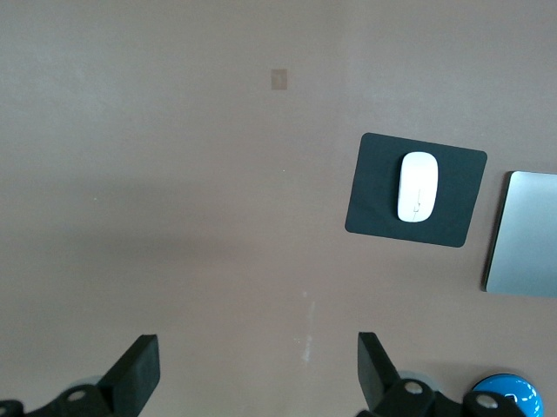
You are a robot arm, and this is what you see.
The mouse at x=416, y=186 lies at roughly fifty-two centimetres from the camera.
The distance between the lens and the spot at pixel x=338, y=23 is forty-nine centimetres.
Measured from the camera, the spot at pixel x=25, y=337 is fifty-nine centimetres away.
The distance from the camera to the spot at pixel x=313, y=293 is fifty-eight centimetres.
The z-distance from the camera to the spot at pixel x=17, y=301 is fifty-seven centimetres.
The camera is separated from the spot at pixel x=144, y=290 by fifty-seven centimetres.
